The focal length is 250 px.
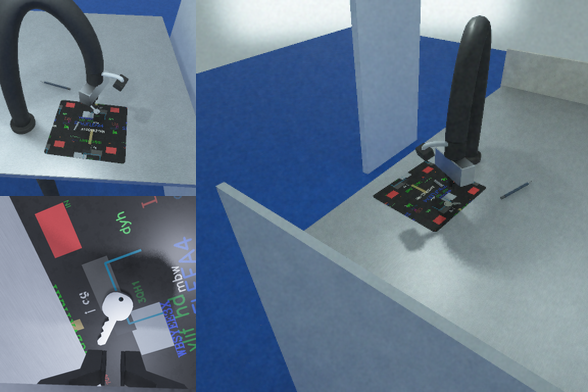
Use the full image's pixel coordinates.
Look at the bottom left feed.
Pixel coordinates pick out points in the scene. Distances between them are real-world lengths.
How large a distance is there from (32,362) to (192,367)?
14.8 cm

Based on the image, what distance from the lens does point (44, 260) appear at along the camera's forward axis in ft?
0.673

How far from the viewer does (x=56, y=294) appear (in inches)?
8.49

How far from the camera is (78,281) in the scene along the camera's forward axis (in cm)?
20.8

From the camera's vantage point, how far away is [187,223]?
0.182 m

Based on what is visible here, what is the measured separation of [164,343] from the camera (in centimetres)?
21.9

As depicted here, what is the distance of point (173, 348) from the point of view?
8.64 inches

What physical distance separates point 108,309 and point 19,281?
0.256 ft

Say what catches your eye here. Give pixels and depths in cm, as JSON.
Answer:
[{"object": "key", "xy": [114, 312], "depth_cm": 21.0}]

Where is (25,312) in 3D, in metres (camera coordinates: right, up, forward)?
(-0.062, -0.016, 0.225)

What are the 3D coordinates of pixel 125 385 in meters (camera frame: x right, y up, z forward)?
(0.026, -0.087, 0.239)

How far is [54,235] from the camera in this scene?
19.7 cm

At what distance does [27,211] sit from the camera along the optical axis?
0.193m
